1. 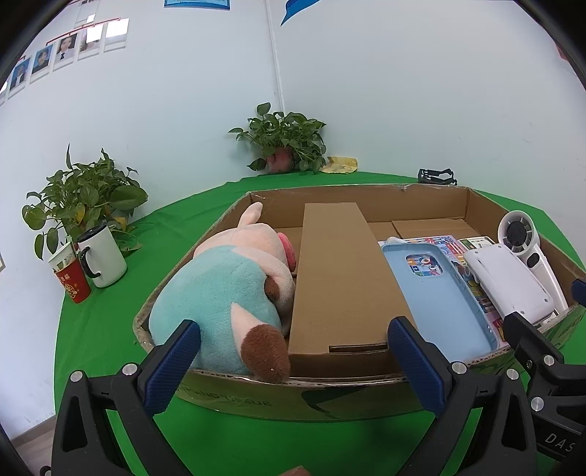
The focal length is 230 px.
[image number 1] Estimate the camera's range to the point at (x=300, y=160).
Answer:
about 96.8 centimeters
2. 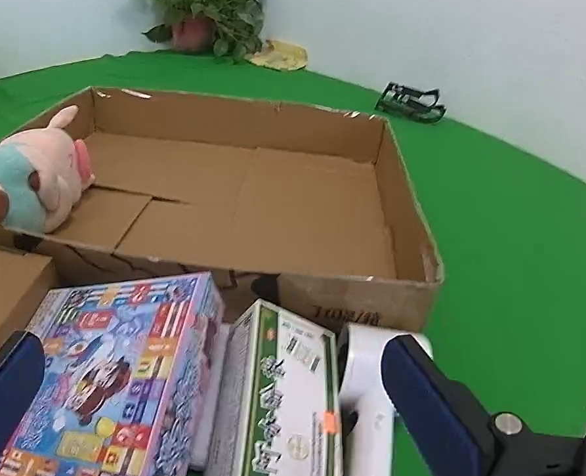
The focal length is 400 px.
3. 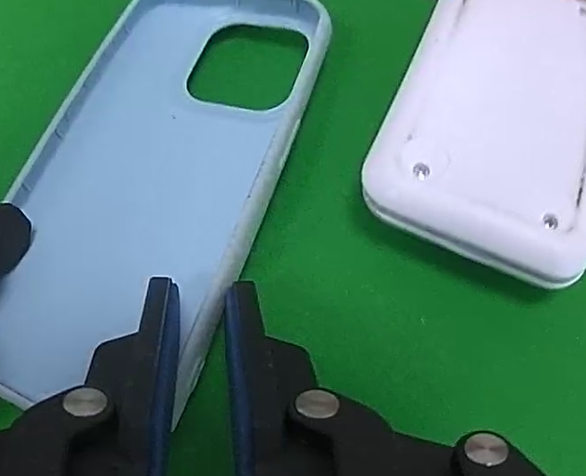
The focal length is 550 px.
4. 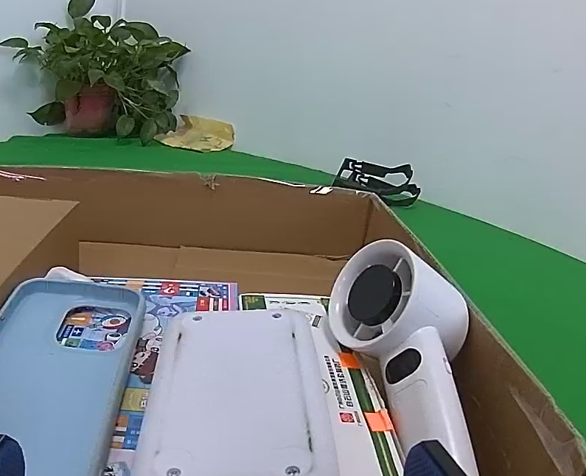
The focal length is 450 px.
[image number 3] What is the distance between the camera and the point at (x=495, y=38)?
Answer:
about 14.2 centimeters
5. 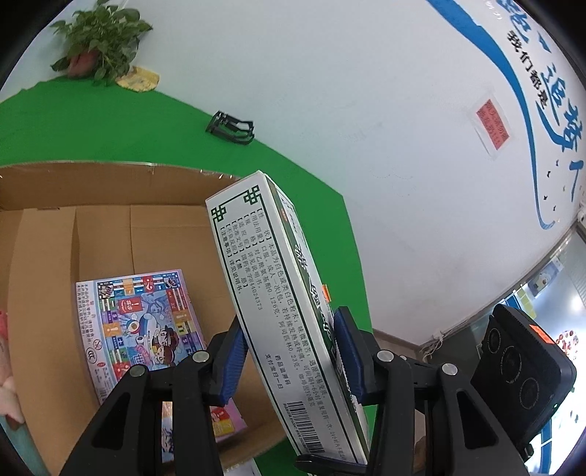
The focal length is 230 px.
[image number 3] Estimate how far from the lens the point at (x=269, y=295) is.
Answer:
about 13.6 centimeters
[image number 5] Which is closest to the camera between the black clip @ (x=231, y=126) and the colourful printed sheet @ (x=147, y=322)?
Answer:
the colourful printed sheet
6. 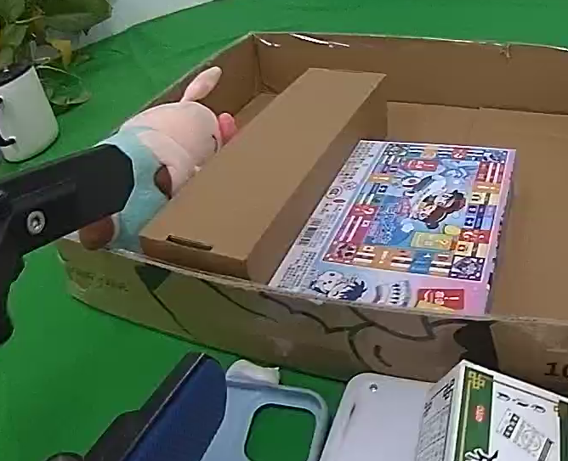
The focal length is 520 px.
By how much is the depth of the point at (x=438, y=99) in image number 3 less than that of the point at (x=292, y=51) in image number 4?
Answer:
75.5 centimeters
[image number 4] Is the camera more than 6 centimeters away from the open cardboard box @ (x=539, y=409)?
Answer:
yes
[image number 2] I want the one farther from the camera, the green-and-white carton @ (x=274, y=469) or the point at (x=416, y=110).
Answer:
the point at (x=416, y=110)
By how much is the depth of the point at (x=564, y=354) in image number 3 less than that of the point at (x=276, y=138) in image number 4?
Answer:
83.4 centimeters
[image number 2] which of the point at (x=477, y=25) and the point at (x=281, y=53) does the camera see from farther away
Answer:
the point at (x=281, y=53)
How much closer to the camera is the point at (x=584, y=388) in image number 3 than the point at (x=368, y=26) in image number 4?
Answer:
68.0 centimeters
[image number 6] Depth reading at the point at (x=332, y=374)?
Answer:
about 27.0 centimeters
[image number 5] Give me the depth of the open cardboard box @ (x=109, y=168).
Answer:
about 20.0 centimeters
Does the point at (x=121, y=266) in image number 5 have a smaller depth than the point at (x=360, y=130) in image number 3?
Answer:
no
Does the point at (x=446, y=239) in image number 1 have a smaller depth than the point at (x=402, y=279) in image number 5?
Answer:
yes
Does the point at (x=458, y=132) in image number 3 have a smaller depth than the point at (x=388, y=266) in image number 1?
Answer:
yes
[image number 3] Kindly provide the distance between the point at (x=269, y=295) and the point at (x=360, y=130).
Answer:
about 5.5 centimeters
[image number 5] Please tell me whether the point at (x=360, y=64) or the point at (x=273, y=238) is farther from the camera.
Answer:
the point at (x=360, y=64)
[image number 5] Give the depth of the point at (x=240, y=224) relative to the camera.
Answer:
about 10.9 centimeters
